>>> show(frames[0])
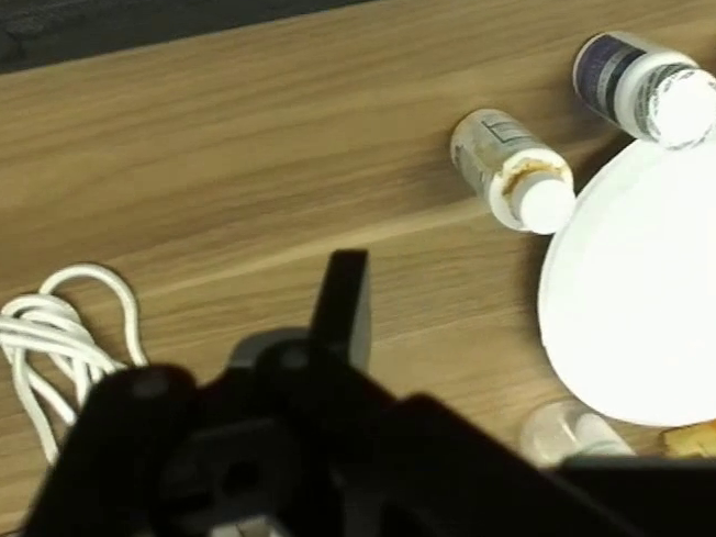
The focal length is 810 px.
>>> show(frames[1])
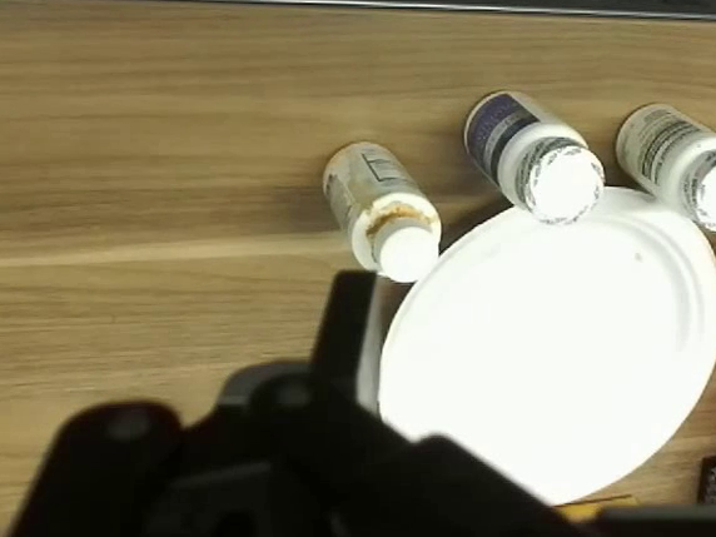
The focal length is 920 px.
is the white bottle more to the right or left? right
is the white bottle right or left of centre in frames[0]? right
